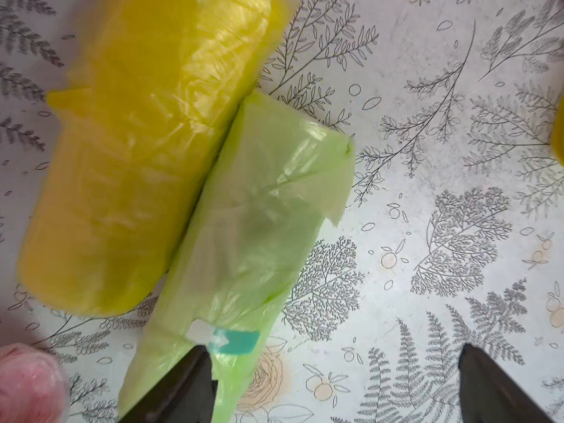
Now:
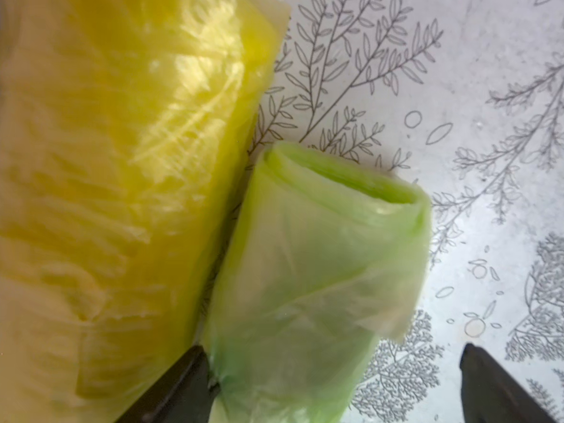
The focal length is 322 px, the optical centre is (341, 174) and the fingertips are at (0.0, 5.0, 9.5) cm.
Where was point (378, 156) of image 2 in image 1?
[328, 112]
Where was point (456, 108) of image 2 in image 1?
[384, 87]
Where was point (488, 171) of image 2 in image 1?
[404, 137]
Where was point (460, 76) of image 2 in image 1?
[388, 66]
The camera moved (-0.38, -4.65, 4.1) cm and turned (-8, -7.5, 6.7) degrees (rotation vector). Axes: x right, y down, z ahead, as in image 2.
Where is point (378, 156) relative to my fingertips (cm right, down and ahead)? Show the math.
Same point in image 1: (328, 112)
Lens distortion: small
With the camera's turn undone = (328, 112) rotated by (8, 7.5, -6.7) degrees = (360, 63)
Disparity in y = 63 − 156 = -93 px
Pixels from centre = 63 − 174 = -111 px
Depth = (focal length × move down − pixels from centre × move ahead) ÷ disparity = (322 × (-4.65) − (-111) × 4.1) ÷ (-93) = (-1497.3 − (-455.1)) ÷ (-93) = -1042.2 ÷ (-93) = 11.2 cm
Right of the camera = (x − centre x) × depth ÷ focal length = (378 − 341) × 11.2 ÷ 322 = 1.3 cm
Down from the camera = (y − centre y) × depth ÷ focal length = (156 − 174) × 11.2 ÷ 322 = -0.6 cm
From the fingertips = (right, down, depth) − fingertips = (1.3, -0.6, 11.2) − (0.0, 5.0, 9.5) = (1.3, -5.6, 1.7) cm
Would closing now pinch that exact spot? no
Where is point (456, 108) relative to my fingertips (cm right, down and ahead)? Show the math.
Same point in image 1: (384, 87)
Lens distortion: small
With the camera's turn undone = (384, 87) rotated by (8, 7.5, -6.7) degrees = (417, 26)
Disparity in y = 26 − 108 = -82 px
Pixels from centre = 26 − 174 = -148 px
Depth = (focal length × move down − pixels from centre × move ahead) ÷ disparity = (322 × (-4.65) − (-148) × 4.1) ÷ (-82) = (-1497.3 − (-606.8)) ÷ (-82) = -890.5 ÷ (-82) = 10.9 cm
Right of the camera = (x − centre x) × depth ÷ focal length = (456 − 341) × 10.9 ÷ 322 = 3.9 cm
Down from the camera = (y − centre y) × depth ÷ focal length = (108 − 174) × 10.9 ÷ 322 = -2.2 cm
From the fingertips = (right, down, depth) − fingertips = (3.9, -2.2, 10.9) − (0.0, 5.0, 9.5) = (3.9, -7.2, 1.4) cm
Would closing now pinch that exact spot? no
